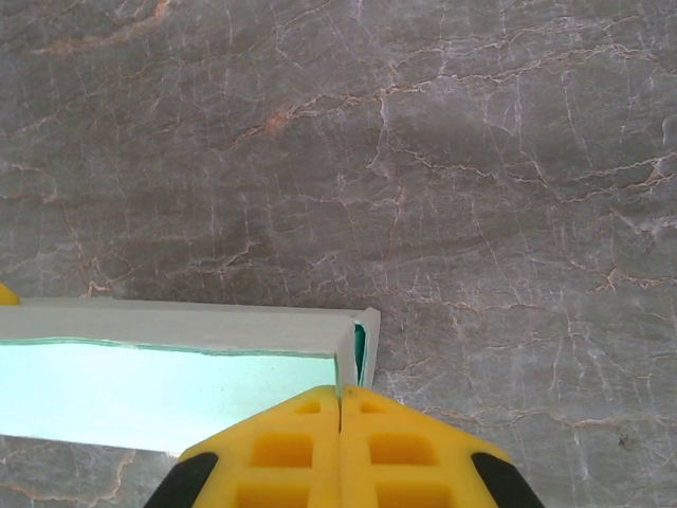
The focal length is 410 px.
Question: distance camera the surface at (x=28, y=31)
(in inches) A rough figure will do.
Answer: Around 11 in.

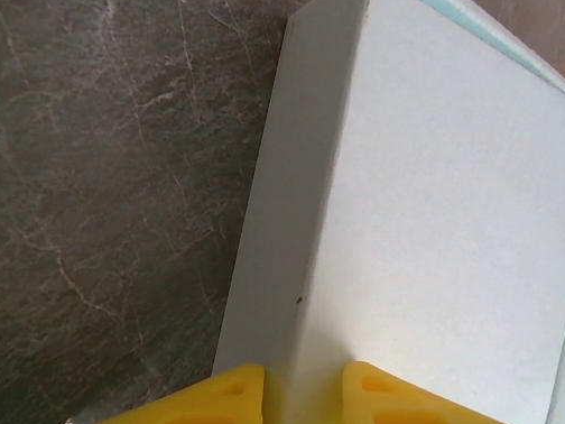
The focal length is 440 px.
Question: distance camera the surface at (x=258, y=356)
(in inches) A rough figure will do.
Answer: Around 4 in.

